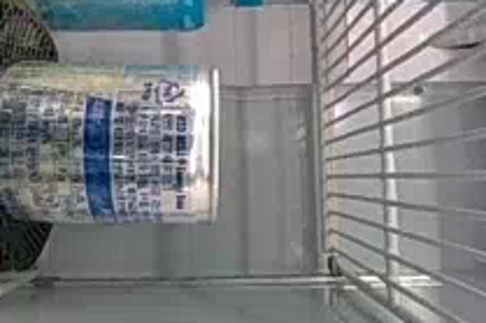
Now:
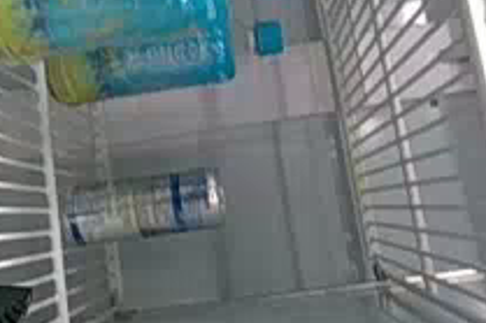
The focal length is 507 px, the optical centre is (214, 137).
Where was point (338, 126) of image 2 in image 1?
[312, 101]
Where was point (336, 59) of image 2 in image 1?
[320, 25]
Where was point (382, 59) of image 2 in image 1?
[376, 27]
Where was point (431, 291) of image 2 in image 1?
[393, 301]
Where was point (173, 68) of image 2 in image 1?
[130, 3]
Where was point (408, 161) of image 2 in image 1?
[388, 149]
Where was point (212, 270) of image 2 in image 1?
[151, 242]
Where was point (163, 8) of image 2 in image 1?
out of view
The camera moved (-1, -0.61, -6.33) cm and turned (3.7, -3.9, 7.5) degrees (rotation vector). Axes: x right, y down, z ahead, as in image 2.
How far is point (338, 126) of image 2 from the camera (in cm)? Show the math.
Match in image 1: (312, 101)
Lens distortion: small
Without the rotation = (312, 101) rotated by (-3.7, 3.9, -7.5) degrees = (344, 119)
Disparity in y = 119 - 126 = -7 px, too small to triangulate
Depth: about 57.7 cm
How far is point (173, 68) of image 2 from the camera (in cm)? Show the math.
Match in image 1: (130, 3)
Lens distortion: small
Without the rotation = (130, 3) rotated by (-3.7, 3.9, -7.5) degrees = (152, 48)
Disparity in x = 152 - 173 = -21 px
Pixels from centre = 152 - 214 = -62 px
Depth = (focal length * move right - pixels from centre * move ahead) / disparity = (507 * (-1) - (-62) * (-6.33)) / (-21) = (-507 - 392.46) / (-21) = -899.46 / (-21) = 42.8 cm
